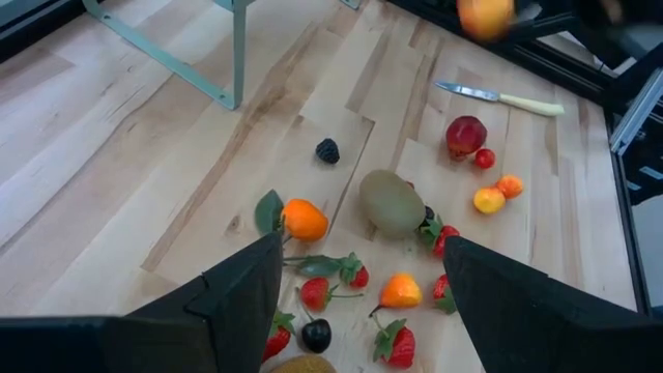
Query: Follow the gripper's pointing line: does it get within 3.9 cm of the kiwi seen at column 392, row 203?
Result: no
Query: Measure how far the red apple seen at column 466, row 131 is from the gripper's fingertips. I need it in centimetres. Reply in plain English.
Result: About 34.0 cm from the red apple seen at column 466, row 131.
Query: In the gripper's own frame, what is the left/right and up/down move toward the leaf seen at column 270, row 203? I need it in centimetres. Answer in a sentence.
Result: To line the gripper up with the leaf seen at column 270, row 203 in its own frame, it should move 7.2 cm left and 6.7 cm down.
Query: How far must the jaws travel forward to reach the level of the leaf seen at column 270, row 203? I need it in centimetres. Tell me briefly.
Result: 20.1 cm forward.
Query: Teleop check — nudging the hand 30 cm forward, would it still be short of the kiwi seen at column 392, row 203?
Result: no
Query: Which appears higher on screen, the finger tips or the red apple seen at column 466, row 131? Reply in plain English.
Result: The red apple seen at column 466, row 131 is higher in the 2D image.
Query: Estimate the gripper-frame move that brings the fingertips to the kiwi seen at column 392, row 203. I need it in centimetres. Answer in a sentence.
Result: The fingertips will meet the kiwi seen at column 392, row 203 after a gripper-frame move of 4.4 cm right, 6.5 cm down and 19.8 cm forward.
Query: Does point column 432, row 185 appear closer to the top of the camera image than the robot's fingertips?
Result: Yes.
